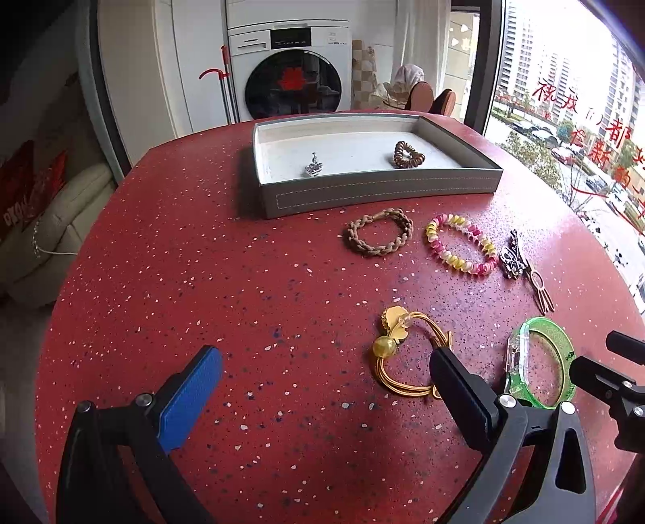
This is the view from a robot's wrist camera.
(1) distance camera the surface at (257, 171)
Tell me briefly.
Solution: Somewhere near 204 mm.
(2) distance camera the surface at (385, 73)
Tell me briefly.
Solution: Somewhere near 1036 mm.
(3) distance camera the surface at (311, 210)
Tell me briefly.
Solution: Somewhere near 221 mm.
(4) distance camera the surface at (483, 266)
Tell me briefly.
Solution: Somewhere near 171 mm.
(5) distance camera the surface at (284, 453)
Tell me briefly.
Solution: Somewhere near 104 mm.
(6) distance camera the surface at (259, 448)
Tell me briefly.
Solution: Somewhere near 105 mm.
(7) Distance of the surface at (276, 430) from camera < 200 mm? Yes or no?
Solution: yes
